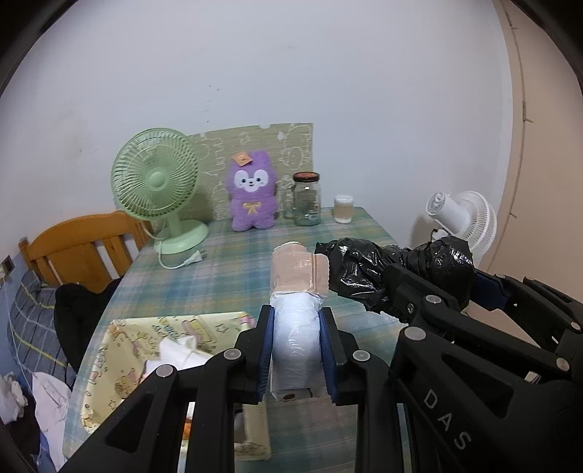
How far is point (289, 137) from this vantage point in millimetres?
584

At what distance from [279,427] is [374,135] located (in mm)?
757

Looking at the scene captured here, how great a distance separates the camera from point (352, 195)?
712 mm

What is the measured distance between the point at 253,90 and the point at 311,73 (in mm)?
171

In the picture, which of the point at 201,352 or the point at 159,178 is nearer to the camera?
the point at 201,352

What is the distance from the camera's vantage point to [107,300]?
2.123ft

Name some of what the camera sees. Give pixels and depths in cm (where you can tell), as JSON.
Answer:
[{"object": "plaid table", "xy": [226, 269], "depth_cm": 46.4}, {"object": "green desk fan", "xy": [160, 189], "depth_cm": 40.4}, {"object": "wooden chair", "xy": [80, 247]}, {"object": "glass jar", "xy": [307, 200]}, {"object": "beige paper band", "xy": [296, 287]}, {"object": "small cotton-swab tub", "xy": [343, 209], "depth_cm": 60.3}]

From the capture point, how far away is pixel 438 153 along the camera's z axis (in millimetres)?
662

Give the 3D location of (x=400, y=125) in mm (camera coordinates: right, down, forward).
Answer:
(354, -429, 595)

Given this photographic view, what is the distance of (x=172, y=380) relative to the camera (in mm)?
58

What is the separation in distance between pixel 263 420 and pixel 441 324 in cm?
19.2

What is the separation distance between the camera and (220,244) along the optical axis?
21.71 inches

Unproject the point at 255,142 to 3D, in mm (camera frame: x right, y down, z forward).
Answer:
(-111, -319, 576)

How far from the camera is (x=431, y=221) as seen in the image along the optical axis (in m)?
0.823

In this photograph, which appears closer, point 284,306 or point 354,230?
point 284,306

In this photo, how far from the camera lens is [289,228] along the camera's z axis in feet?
1.999

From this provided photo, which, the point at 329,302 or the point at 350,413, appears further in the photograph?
the point at 329,302

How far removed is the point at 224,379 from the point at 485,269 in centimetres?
143.3
